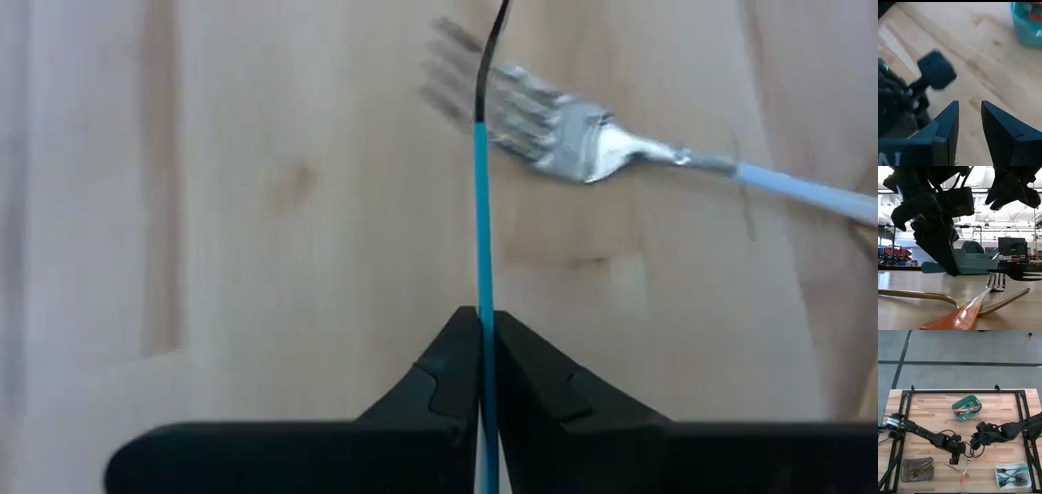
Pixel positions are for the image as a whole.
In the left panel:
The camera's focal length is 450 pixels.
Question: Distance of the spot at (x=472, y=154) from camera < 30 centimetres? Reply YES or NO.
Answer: YES

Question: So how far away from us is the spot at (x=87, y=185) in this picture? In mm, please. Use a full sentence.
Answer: The spot at (x=87, y=185) sits 126 millimetres from the camera.

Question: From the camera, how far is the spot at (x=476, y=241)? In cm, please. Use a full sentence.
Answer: From the viewpoint of this photo, the spot at (x=476, y=241) is 12.8 centimetres away.

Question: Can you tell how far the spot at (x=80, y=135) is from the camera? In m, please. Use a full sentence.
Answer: The spot at (x=80, y=135) lies at roughly 0.128 metres from the camera.

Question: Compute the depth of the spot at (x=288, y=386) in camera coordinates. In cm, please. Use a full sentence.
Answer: Along the camera's viewing axis, the spot at (x=288, y=386) is 12.0 centimetres out.

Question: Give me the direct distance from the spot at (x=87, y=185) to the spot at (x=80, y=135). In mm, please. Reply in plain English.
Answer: Straight-line distance, the spot at (x=87, y=185) to the spot at (x=80, y=135): 16 millimetres.

